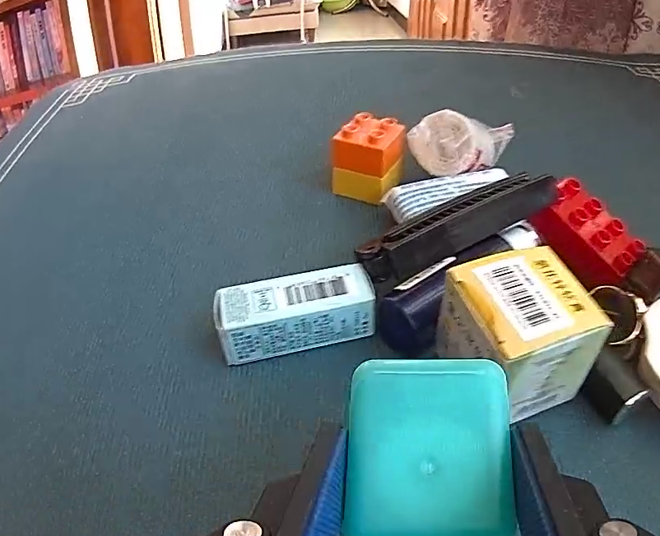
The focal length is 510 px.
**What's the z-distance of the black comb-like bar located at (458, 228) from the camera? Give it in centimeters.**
Maybe 22 cm.

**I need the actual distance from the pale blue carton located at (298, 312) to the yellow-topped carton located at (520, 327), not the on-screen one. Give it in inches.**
Estimated: 3 in.

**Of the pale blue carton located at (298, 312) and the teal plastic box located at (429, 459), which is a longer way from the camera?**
I'd go with the pale blue carton.

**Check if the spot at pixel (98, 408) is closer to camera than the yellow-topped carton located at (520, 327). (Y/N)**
N

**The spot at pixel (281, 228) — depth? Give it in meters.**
I'd say 0.28 m.

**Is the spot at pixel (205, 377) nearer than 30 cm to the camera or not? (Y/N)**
Y

